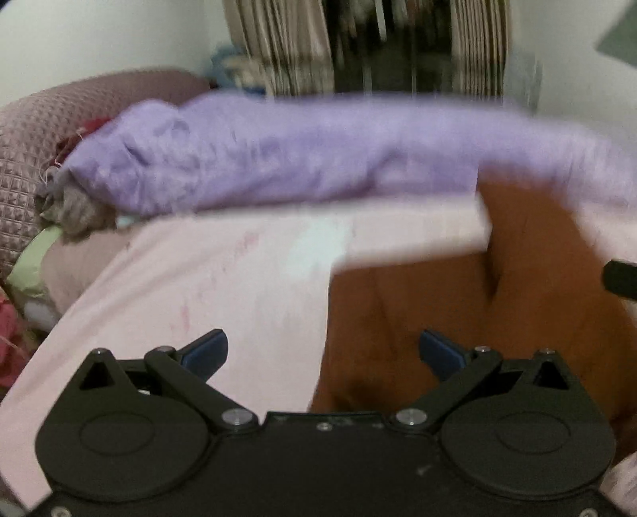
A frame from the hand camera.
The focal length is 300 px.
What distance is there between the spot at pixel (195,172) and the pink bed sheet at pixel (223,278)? ~37.4 cm
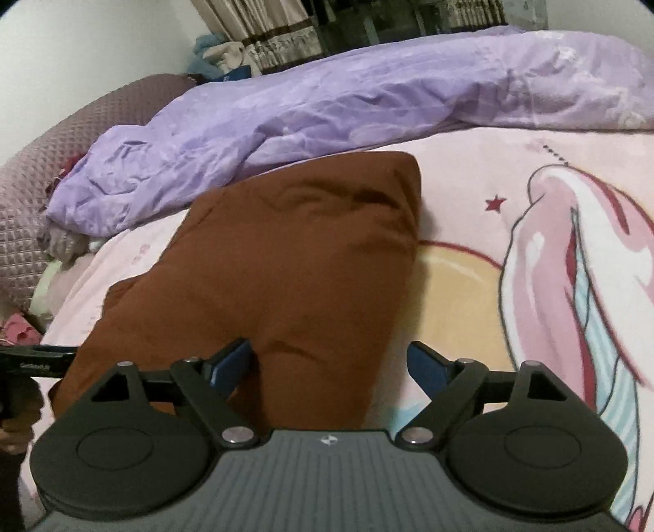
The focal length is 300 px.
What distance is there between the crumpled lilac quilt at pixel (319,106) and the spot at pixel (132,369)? ~51.9 cm
